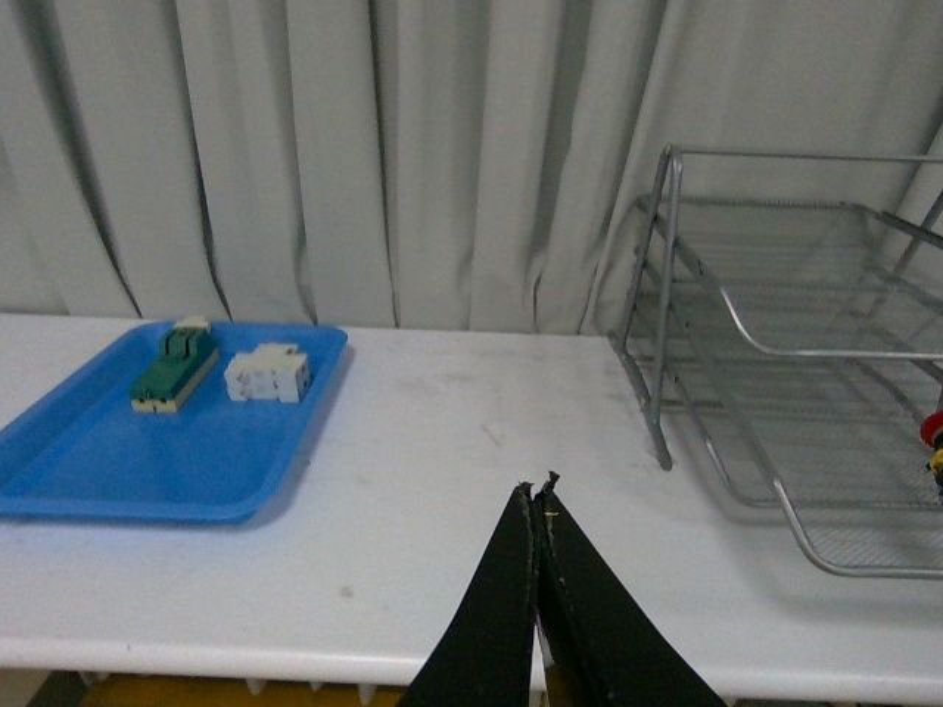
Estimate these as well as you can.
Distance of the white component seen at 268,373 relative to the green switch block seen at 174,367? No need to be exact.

approx. 4 inches

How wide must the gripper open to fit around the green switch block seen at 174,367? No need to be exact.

approx. 2 inches

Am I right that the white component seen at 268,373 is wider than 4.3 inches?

no

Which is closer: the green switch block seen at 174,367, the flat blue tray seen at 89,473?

the flat blue tray

